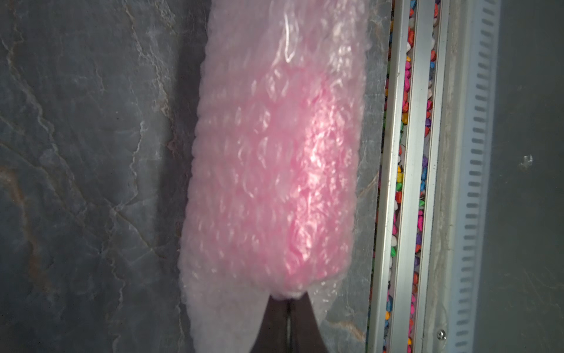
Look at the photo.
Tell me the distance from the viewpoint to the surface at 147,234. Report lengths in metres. Roughly 0.137 metres.
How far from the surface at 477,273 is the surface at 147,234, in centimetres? Roughly 32.7 centimetres.
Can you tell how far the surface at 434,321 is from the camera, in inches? Roughly 8.1 inches.
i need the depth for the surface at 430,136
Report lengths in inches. Roughly 8.1 inches.
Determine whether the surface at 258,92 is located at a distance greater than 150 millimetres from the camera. No.
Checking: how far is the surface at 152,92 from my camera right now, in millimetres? Roughly 135 millimetres.
